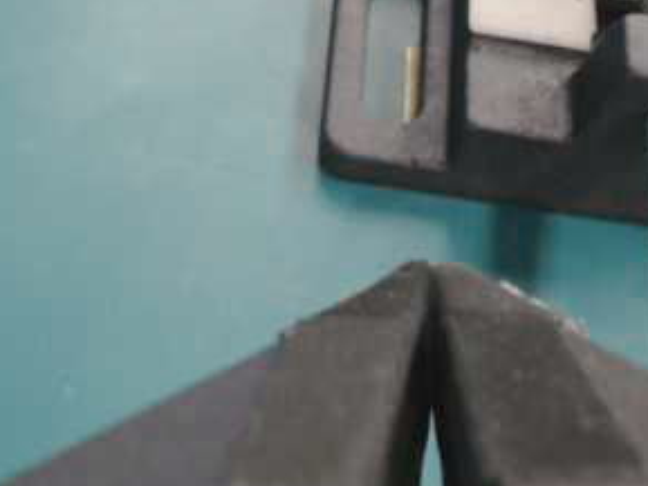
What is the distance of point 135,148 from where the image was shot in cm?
36.4

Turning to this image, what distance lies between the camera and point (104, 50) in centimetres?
38.3

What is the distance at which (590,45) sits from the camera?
37.1 cm

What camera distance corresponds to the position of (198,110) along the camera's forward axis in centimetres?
37.5

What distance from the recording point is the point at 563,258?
1.191 feet

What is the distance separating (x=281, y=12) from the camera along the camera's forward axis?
0.403 m

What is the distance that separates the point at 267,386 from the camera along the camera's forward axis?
0.347 ft

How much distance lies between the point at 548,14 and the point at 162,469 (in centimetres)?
30.5

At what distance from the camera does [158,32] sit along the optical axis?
0.390 metres

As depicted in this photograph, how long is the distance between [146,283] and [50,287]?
22 millimetres

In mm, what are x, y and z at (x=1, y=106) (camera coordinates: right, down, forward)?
(-82, -35, 366)

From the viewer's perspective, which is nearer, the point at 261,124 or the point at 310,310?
the point at 310,310

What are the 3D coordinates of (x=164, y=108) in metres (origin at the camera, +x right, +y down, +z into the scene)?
(-0.041, -0.035, 0.374)

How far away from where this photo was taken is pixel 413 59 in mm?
397

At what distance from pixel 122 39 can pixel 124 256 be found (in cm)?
7.3

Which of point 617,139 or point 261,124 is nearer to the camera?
point 617,139

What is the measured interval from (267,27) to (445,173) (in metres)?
0.072

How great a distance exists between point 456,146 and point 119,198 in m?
0.085

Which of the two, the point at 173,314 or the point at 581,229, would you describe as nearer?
the point at 173,314

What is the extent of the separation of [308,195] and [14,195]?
72mm

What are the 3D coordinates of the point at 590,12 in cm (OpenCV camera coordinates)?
(7.1, -6.2, 38.0)
